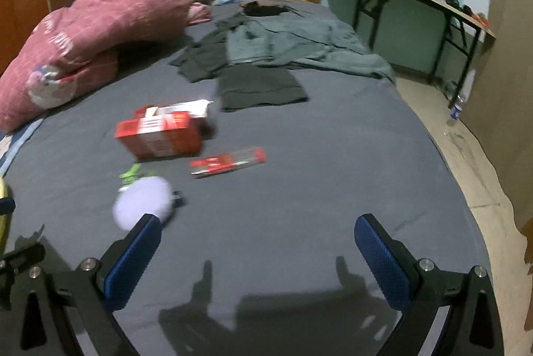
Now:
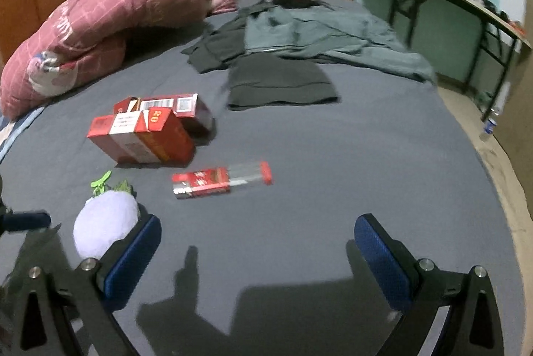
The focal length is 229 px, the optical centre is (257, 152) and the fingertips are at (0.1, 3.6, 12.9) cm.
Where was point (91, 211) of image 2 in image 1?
[133, 193]
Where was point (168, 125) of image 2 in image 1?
[189, 124]
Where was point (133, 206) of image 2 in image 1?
[168, 186]
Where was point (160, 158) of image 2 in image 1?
[178, 151]
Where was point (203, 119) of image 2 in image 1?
[207, 119]
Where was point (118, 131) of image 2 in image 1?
[146, 131]
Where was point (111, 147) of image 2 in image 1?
[136, 145]
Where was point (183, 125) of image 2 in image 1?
[196, 124]
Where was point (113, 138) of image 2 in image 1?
[141, 137]
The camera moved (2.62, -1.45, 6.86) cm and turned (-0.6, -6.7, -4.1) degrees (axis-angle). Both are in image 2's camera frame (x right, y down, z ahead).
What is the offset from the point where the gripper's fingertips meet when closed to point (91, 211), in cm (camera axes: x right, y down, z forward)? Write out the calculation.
In image 1: (133, 193)
Lens distortion: too large to triangulate
Depth ~ 13.4 cm
Right of the camera ~ -12.5 cm
Down from the camera ~ 4.5 cm
From the fingertips = (right, down, depth) - fingertips = (-12.5, 4.5, 13.4) - (0.1, 3.6, 12.9) = (-12.6, 0.9, 0.5) cm
Would closing now pinch that exact spot? no
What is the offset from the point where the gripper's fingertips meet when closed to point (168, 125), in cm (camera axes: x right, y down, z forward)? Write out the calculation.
In image 1: (189, 124)
Lens distortion: small
Without the rotation = (189, 124) rotated by (0.6, 6.7, 4.1) degrees = (219, 119)
Disparity in x = 219 - 168 = 51 px
Pixels from centre = 219 - 257 = -38 px
Depth = (focal length * move right - pixels from centre * move ahead) / disparity = (229 * 2.62 - (-38) * 6.86) / 51 = (599.98 - (-260.68)) / 51 = 860.66 / 51 = 16.9 cm
Right of the camera ~ -7.0 cm
Down from the camera ~ -2.1 cm
From the fingertips = (right, down, depth) - fingertips = (-7.0, -2.1, 16.9) - (0.1, 3.6, 12.9) = (-7.1, -5.7, 4.0) cm
Would closing now pinch that exact spot? no
